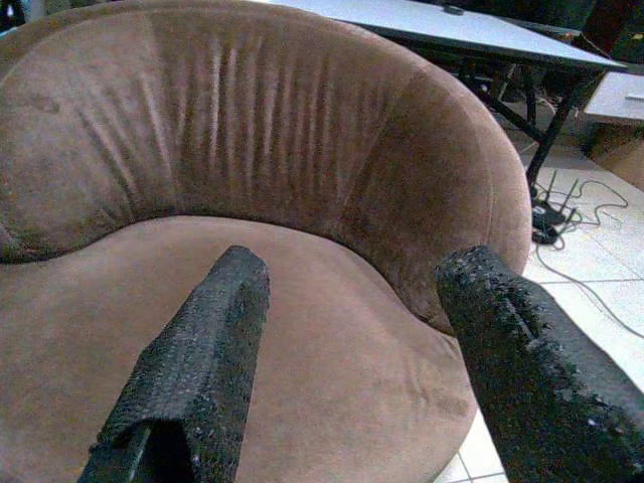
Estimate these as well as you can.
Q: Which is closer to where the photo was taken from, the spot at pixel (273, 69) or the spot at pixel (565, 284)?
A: The spot at pixel (273, 69).
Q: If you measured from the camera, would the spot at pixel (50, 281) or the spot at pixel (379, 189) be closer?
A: The spot at pixel (50, 281).
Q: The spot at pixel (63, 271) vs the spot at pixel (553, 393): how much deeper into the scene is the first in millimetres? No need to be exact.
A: 544 mm.
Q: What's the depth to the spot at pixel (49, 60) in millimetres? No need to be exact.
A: 587 mm.
